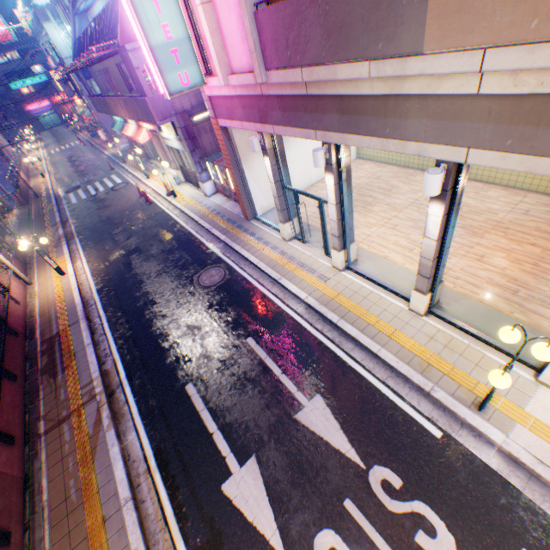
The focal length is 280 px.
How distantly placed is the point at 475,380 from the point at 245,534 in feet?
18.6

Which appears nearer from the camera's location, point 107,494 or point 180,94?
point 107,494

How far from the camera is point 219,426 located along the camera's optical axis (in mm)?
6758

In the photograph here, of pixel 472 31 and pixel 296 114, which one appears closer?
pixel 472 31

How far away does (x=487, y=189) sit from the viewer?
10.9 metres

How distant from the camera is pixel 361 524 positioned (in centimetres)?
495

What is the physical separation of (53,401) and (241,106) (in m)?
10.6

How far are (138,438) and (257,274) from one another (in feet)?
20.2

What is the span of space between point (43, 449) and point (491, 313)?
12.1 metres

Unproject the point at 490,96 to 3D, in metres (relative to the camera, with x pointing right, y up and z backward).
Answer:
(3.01, 2.49, -3.84)

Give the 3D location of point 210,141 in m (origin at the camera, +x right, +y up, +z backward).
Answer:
(-3.56, 7.32, -15.07)

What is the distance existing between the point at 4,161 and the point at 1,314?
149 feet

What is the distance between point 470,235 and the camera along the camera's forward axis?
932 cm

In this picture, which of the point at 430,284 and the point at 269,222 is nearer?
the point at 430,284

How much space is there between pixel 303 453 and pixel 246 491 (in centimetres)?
139

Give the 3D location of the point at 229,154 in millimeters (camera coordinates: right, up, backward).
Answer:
(-1864, 4895, -11148)

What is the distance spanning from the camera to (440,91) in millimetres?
4164

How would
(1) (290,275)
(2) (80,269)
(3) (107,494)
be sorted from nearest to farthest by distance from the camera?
1. (3) (107,494)
2. (1) (290,275)
3. (2) (80,269)

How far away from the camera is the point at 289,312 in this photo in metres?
8.89

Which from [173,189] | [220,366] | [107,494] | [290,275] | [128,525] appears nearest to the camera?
[128,525]

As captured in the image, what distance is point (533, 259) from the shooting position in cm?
805

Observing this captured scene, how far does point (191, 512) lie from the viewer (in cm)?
564

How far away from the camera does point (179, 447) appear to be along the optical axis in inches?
261
